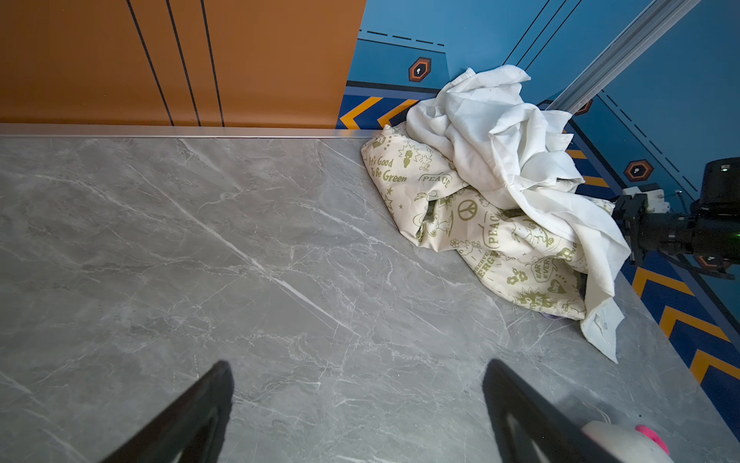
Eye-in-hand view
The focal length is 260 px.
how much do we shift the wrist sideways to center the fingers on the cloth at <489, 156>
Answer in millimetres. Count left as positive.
-178

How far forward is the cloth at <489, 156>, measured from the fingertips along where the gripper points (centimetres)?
29.2

